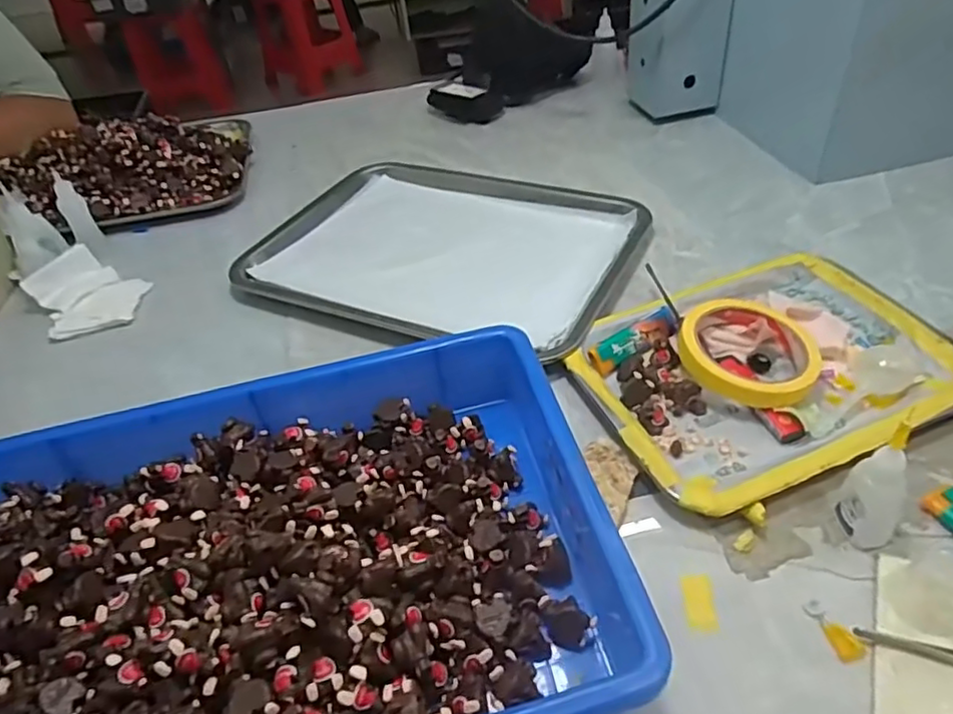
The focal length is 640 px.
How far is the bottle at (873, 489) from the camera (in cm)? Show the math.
Edge pixels: (909, 413), (866, 550)
Actual span ≈ 7.8 cm
Span in pixels = √((909 − 866)² + (550 − 413)²) = 144 px
Depth = focal length × actual span ÷ span in pixels = 640 × 7.8 ÷ 144 = 34.7 cm
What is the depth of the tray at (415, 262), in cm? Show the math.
Edge pixels: (270, 232), (612, 299)
Actual span ≈ 34.4 cm
Span in pixels = √((612 − 270)² + (299 − 232)²) = 349 px
Depth = focal length × actual span ÷ span in pixels = 640 × 34.4 ÷ 349 = 63.1 cm
